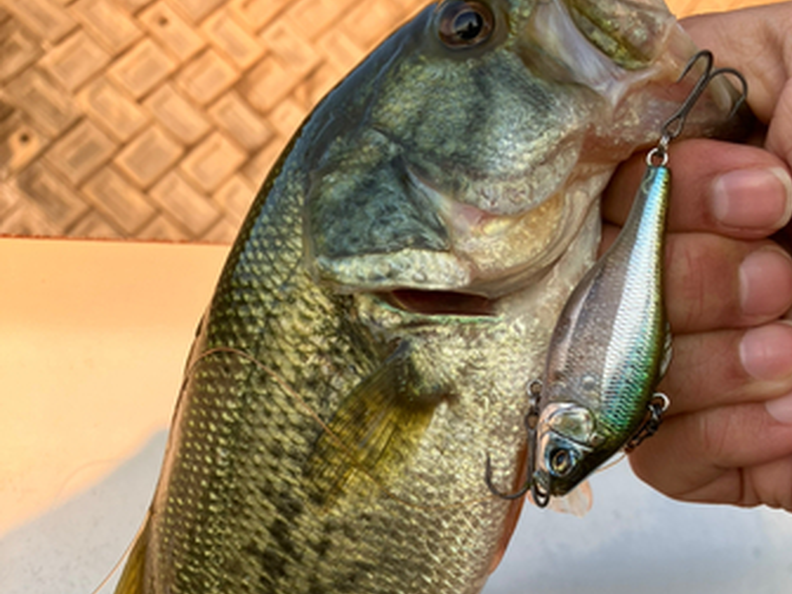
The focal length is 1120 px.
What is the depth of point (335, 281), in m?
0.197
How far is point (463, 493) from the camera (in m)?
0.208
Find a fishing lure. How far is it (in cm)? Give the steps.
Position in the image: (609, 342)
Edges: (548, 503), (708, 50)
Size in pixels = √((708 − 548)² + (503 − 50)²) = 480 px
Real size ≈ 8.2 cm
Distance = focal length × real size / size in pixels = 1120 × 8.2 / 480 = 19.1 cm
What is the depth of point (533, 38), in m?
0.190
